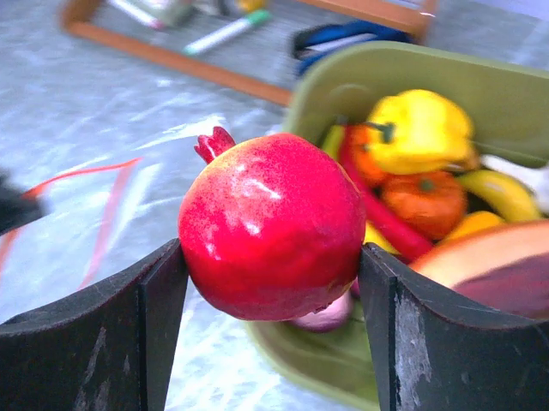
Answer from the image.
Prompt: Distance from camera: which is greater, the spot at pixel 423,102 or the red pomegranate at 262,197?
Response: My answer is the spot at pixel 423,102.

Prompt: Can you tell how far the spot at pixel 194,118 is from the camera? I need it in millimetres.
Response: Close to 502 millimetres.

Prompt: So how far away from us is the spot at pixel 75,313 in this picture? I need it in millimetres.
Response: 78 millimetres, roughly.

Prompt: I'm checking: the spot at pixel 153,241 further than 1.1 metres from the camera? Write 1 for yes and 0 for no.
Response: 0

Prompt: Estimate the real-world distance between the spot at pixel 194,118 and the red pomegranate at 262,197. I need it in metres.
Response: Estimated: 0.413 metres.

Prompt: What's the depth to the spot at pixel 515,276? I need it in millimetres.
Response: It's 293 millimetres away.

